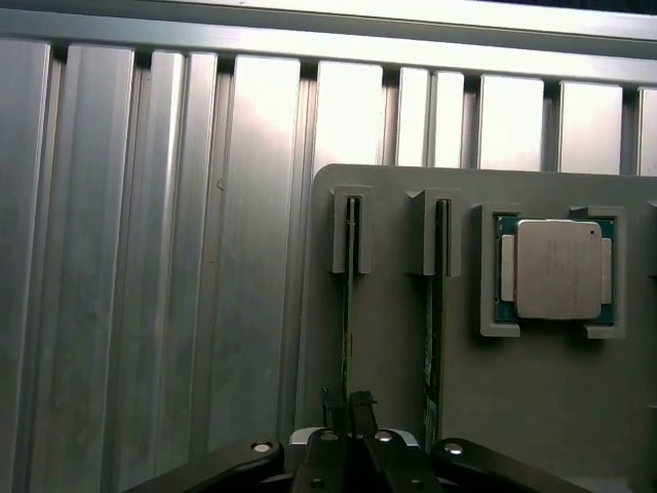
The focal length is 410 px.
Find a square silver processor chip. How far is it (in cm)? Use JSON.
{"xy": [557, 252], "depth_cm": 16.8}
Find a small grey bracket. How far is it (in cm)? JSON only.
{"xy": [425, 202], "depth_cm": 16.0}
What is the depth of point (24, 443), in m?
0.18
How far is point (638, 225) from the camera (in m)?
0.18
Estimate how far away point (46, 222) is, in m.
0.19
